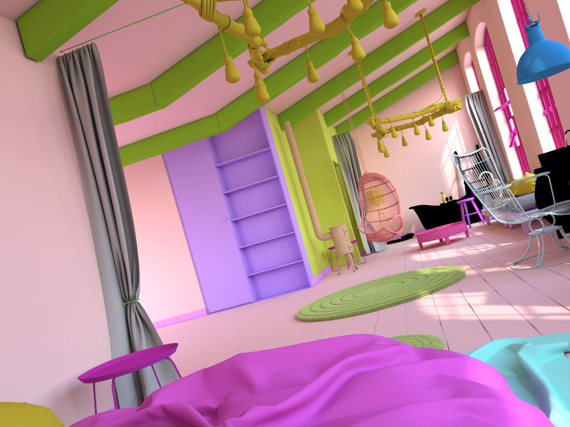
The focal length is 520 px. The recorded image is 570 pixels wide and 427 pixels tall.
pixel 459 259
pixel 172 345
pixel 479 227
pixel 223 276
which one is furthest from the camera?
pixel 479 227

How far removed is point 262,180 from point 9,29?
5.03 meters

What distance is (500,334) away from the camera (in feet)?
9.96

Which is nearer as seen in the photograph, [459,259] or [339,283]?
[459,259]

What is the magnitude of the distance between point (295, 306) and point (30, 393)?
411 cm

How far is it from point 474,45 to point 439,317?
27.4ft

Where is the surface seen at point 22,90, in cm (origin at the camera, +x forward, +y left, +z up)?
(363, 182, 85)

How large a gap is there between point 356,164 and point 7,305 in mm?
9404

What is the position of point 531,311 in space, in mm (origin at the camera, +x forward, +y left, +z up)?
(3322, -1582, -634)

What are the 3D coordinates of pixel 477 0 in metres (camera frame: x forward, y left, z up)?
(8.77, -3.23, 3.59)

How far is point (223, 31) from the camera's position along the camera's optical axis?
5534mm

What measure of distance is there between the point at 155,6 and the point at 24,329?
291 centimetres

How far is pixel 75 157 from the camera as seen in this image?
13.1ft

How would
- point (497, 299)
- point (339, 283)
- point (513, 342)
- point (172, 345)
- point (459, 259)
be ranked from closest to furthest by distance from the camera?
point (513, 342), point (172, 345), point (497, 299), point (459, 259), point (339, 283)

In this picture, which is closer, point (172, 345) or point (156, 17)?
point (172, 345)

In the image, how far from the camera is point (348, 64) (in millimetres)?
9102

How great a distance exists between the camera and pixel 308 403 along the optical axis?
1.55 m

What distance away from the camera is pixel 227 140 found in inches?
345

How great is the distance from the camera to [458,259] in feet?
21.6

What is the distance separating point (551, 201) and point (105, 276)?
4843 millimetres

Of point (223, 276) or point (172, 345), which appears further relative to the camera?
point (223, 276)

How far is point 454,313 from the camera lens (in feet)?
12.7

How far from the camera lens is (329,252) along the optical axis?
1039 cm
